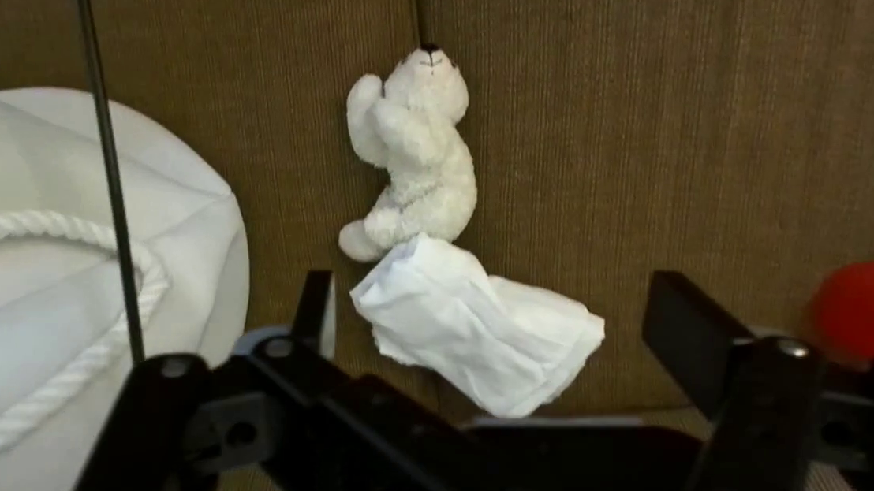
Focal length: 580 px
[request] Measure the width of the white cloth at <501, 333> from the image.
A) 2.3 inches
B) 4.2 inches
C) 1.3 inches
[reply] B) 4.2 inches
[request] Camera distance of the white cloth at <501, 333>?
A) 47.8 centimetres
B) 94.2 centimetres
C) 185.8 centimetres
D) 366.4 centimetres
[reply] A) 47.8 centimetres
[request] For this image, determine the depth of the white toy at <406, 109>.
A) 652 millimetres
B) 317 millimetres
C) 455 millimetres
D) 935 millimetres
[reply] C) 455 millimetres
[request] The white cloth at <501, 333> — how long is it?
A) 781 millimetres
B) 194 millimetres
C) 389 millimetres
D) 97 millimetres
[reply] B) 194 millimetres
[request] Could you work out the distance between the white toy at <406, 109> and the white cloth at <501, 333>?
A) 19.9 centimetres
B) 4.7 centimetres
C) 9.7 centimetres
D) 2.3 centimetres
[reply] A) 19.9 centimetres
